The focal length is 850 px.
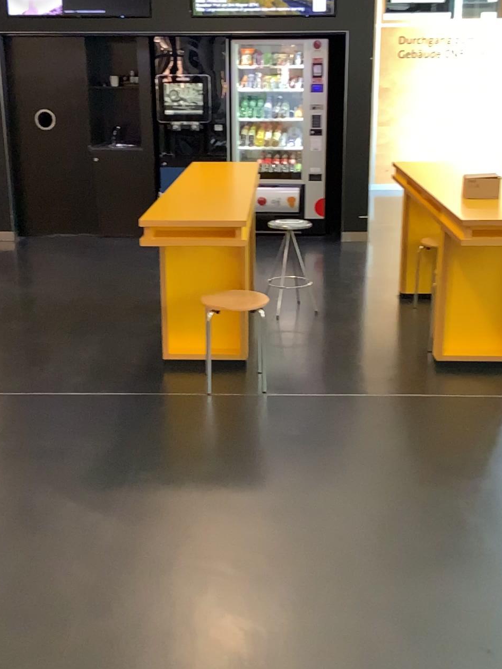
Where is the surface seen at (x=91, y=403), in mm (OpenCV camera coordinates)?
(-773, 334, 4118)

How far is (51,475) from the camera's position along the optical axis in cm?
342

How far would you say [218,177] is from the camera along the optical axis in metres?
4.12

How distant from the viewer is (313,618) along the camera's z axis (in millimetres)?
2556

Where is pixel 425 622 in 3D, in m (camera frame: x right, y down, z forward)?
(0.51, 0.85, 2.54)

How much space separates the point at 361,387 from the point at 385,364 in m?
0.37

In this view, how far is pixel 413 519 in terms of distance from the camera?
10.2 feet

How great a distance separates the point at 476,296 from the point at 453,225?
64 cm

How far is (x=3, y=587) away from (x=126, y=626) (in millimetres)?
456

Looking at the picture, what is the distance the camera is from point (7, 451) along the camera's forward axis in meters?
3.62

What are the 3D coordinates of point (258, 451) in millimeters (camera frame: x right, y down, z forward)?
(31, 499, 3646)

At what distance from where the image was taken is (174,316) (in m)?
4.61

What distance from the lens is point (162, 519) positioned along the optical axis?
3103 mm

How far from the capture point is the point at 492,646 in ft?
7.98

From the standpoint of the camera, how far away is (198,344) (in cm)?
465
